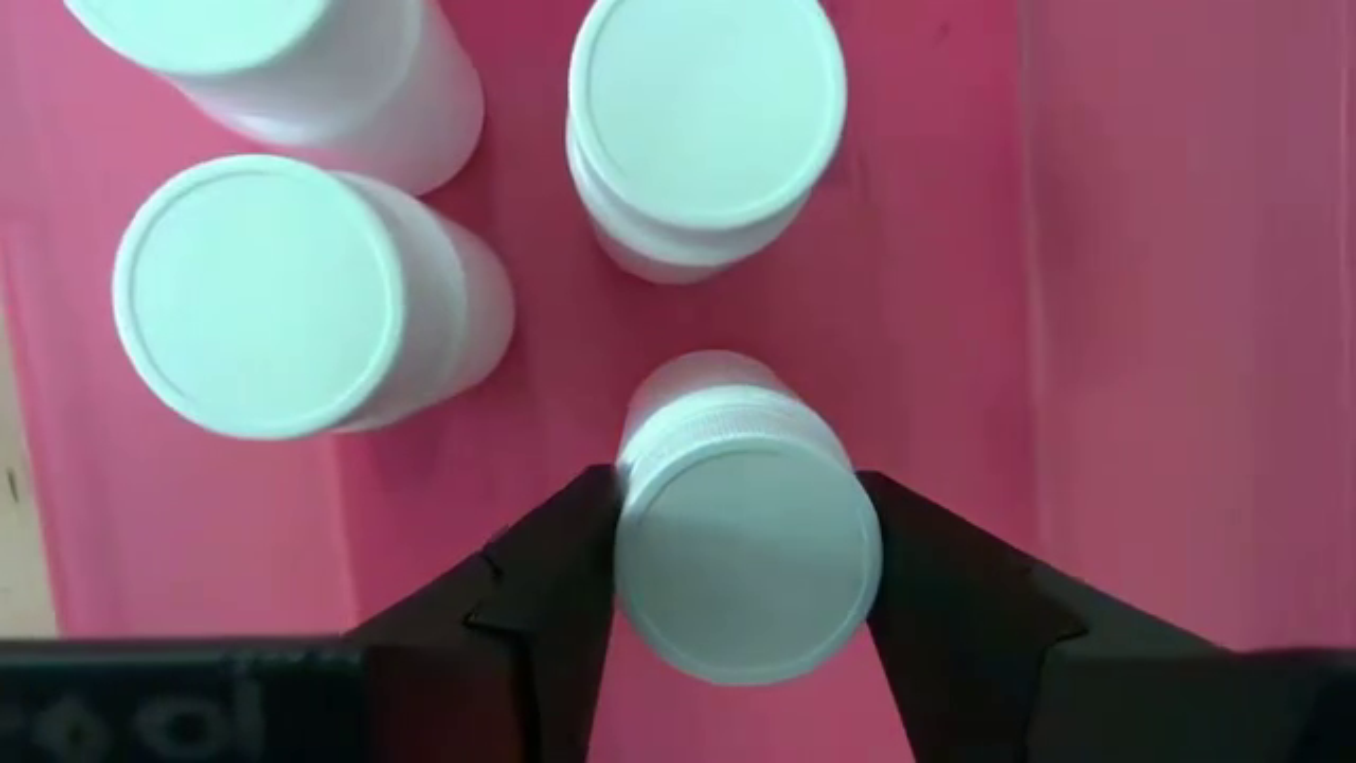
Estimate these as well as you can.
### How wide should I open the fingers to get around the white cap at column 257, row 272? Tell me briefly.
Somewhere near 3.5 cm.

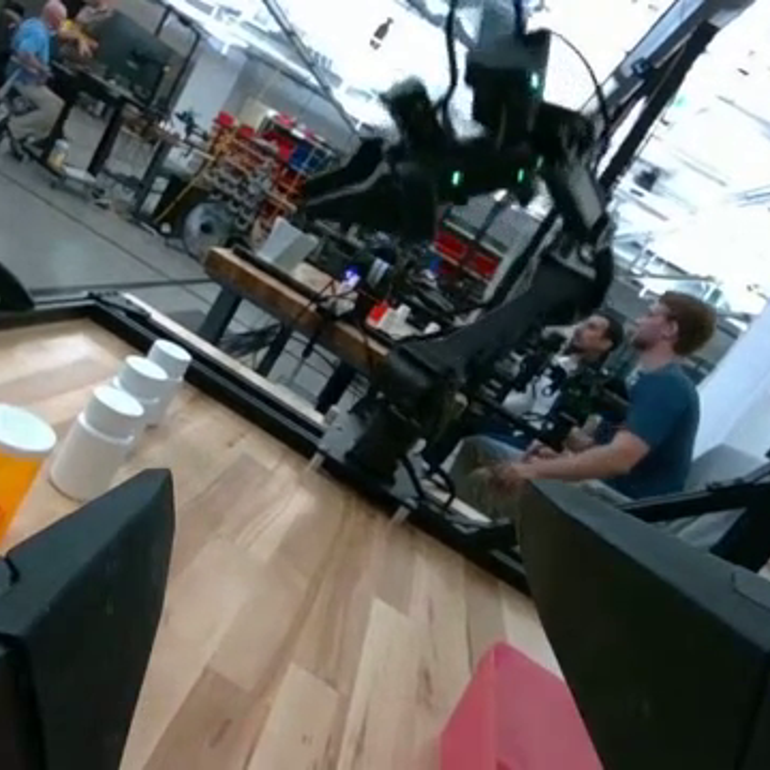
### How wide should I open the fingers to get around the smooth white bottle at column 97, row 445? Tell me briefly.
Somewhere near 3.9 cm.

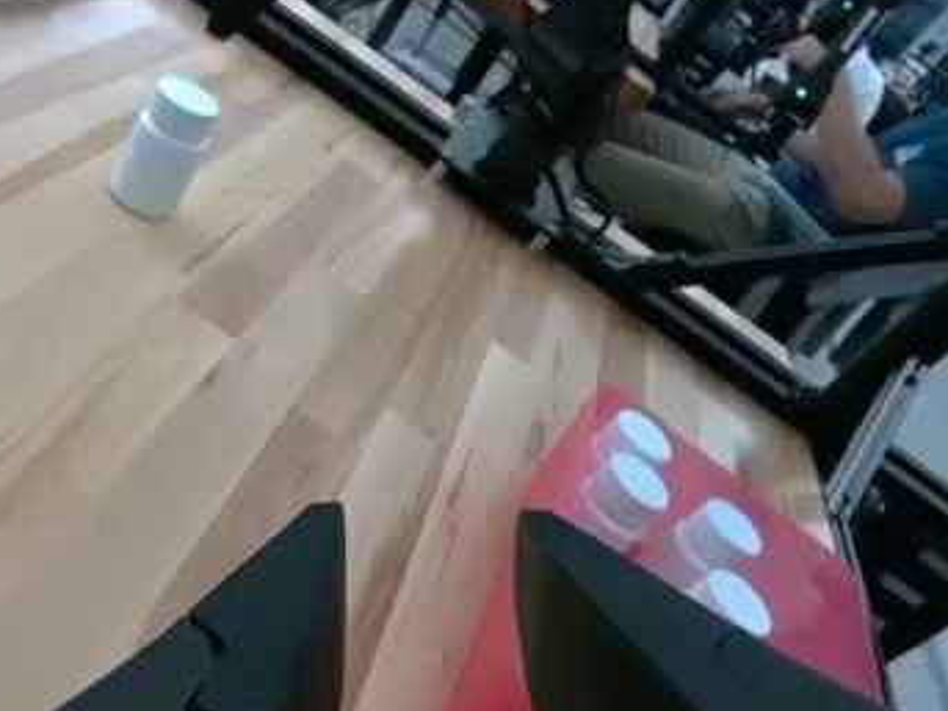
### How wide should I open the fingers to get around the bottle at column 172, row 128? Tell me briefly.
Somewhere near 3.7 cm.

